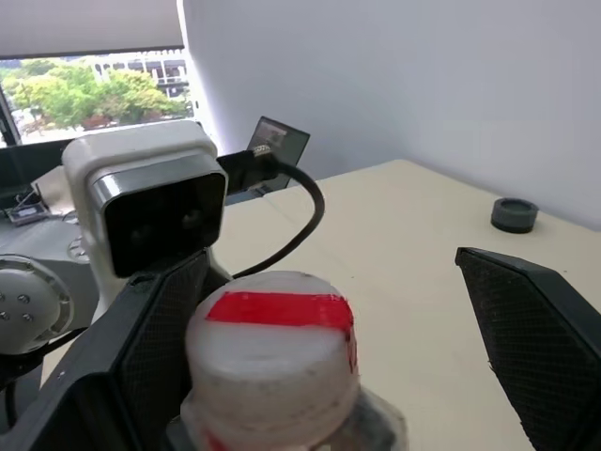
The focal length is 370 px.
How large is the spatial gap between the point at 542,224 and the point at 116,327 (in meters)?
0.649

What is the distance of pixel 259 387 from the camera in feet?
0.241

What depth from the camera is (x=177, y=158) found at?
0.391 feet

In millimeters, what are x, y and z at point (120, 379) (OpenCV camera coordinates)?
(-28, 24, 59)

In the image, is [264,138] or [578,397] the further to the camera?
[264,138]

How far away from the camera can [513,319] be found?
7.7 cm

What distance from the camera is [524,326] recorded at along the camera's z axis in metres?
0.073

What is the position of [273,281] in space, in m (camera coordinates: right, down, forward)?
(-0.006, 0.015, 0.099)

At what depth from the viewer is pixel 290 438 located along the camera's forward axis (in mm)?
77

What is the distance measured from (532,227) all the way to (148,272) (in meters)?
0.607

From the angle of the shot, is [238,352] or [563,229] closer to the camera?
[238,352]

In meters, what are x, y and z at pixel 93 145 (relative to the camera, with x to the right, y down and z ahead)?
(-0.061, -0.024, 0.110)

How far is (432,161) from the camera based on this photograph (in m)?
0.771

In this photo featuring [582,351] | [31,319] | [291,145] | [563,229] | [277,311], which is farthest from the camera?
[291,145]

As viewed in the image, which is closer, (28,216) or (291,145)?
(291,145)

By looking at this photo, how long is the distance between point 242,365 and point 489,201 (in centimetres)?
66.1

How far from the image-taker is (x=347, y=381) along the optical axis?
82 mm

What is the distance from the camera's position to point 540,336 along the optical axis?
0.226ft

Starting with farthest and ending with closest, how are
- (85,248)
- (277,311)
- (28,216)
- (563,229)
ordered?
(28,216)
(563,229)
(85,248)
(277,311)

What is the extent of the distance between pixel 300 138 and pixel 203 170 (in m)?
0.725

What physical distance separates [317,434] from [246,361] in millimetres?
23

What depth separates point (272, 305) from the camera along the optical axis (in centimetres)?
8.8

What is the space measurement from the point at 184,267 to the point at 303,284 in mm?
30
